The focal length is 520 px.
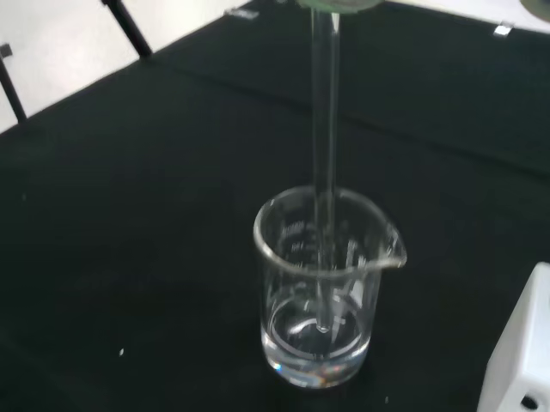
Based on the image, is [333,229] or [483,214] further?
[483,214]

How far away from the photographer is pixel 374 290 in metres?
0.278

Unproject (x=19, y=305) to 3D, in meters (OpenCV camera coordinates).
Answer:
(-0.167, 0.064, 0.343)

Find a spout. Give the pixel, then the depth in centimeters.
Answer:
(394, 254), 25.7 centimeters

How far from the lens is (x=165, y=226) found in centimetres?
40.2

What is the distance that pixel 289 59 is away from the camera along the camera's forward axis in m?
0.626

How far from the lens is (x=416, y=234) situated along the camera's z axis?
39.6 centimetres

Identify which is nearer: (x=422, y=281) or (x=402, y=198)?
(x=422, y=281)

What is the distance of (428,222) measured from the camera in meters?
0.406

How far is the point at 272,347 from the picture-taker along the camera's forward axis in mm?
296

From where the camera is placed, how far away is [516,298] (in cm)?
35.0

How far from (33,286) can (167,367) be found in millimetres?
118

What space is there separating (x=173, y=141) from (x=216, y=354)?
0.787 feet

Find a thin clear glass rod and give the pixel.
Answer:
(324, 154)

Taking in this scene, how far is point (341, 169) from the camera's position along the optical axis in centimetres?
45.9

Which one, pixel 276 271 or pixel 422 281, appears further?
pixel 422 281

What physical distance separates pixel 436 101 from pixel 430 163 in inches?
4.47

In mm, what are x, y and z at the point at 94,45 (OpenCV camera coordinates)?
(-769, -677, 2223)

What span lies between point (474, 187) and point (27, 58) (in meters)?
2.138
